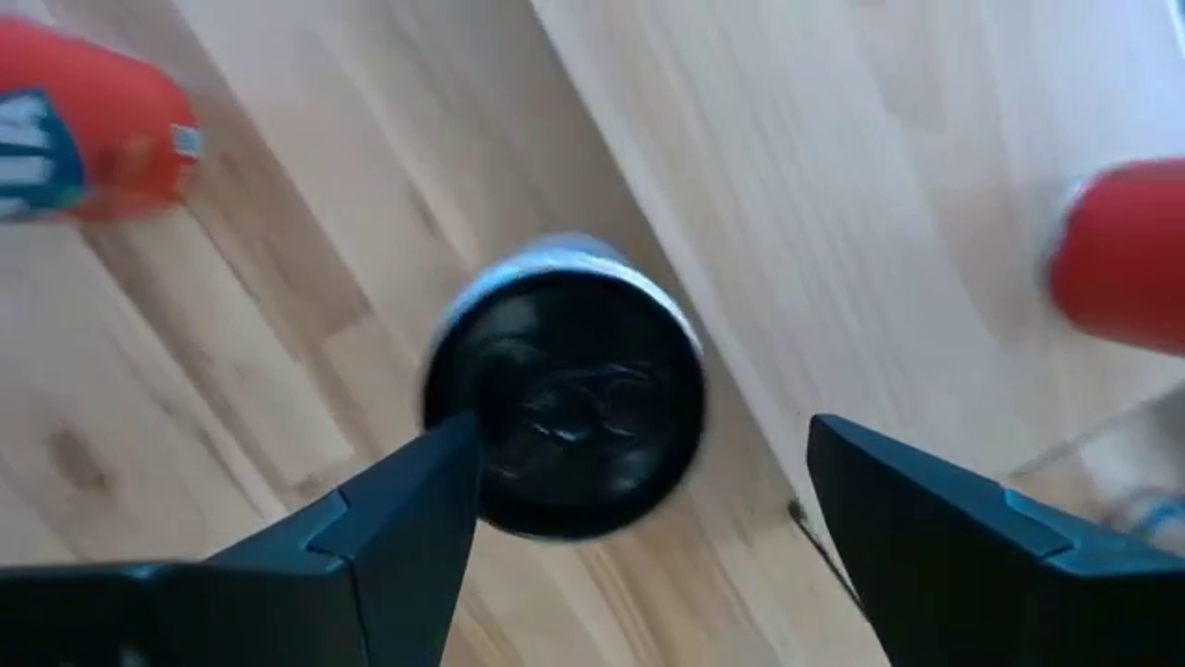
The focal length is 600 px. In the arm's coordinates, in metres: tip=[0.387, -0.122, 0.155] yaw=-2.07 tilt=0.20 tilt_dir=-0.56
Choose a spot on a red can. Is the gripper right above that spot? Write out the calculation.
Red can: at (1117, 262)
Where the gripper would land: (659, 431)
Gap right in the image ≈ 0.160 m
Gap up in the image ≈ 0.029 m
Image right, in the arm's axes = (cos(yaw), sin(yaw)) = (cos(-2.07), sin(-2.07)) = (-0.479, -0.878)
Image up, in the arm's axes = (-sin(yaw), cos(yaw)) = (0.878, -0.479)
Move = gap right × image right + gap up × image up = 0.160 × (-0.479, -0.878) + 0.029 × (0.878, -0.479) = (-0.051, -0.154) m
Goal = tip + move = (0.387, -0.122) + (-0.051, -0.154) = (0.336, -0.276) m
Length of the move = √((-0.051)² + (-0.154)²) = 0.162 m
Lined up (within 0.02 m)? 0.162 ≥ 0.02, so no
